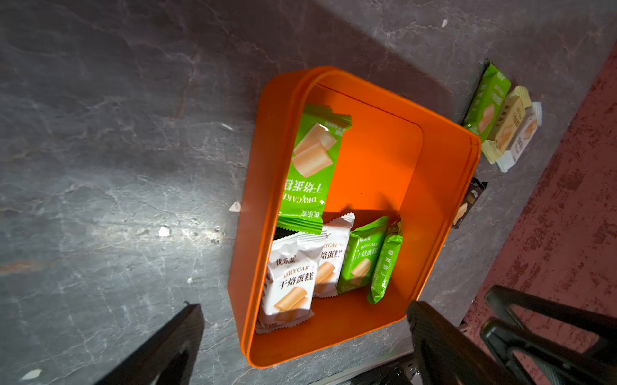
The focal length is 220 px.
Before approaching the green packet at (324, 126), the arm must first move 1.1 centimeters to the right and 6.0 centimeters up.
The off-center distance of the white packet at (337, 229) from the gripper centerline is 2.9 centimeters to the right.
To point right at the box at (408, 157), I need to shift 11.0 centimeters to the right and 1.3 centimeters up.
